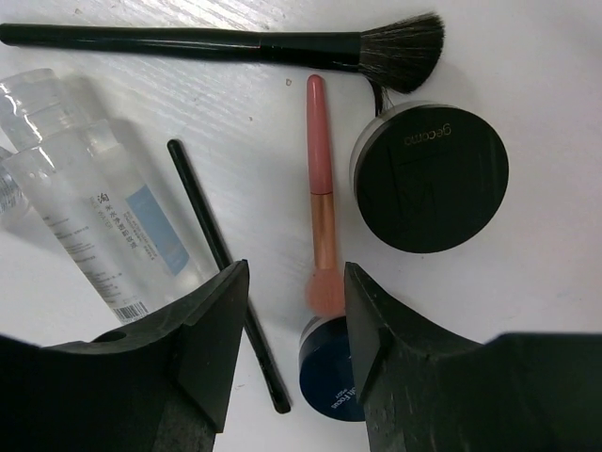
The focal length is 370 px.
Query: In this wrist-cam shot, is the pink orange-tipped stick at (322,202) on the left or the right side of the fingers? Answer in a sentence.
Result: From the hand's current position, the pink orange-tipped stick at (322,202) is to the right.
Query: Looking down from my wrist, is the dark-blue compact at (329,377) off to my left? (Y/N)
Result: N
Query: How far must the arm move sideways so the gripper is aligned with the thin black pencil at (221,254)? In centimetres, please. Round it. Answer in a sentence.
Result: Laterally, the thin black pencil at (221,254) lies away from the gripper tips by 4 cm left.
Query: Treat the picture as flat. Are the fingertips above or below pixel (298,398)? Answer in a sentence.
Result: The fingertips appear above pixel (298,398) in the picture.
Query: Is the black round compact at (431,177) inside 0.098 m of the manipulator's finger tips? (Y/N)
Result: Y
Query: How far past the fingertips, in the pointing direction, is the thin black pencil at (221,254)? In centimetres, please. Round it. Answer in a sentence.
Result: Along the gripper's pointing direction, the thin black pencil at (221,254) lies ahead of the fingertips by 3 cm.
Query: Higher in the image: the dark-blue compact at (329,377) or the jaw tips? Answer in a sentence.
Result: In the image, the jaw tips appear higher than the dark-blue compact at (329,377).
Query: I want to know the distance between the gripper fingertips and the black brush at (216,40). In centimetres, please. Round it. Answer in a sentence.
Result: From the fingertips, the distance to the black brush at (216,40) comes to 10 cm.
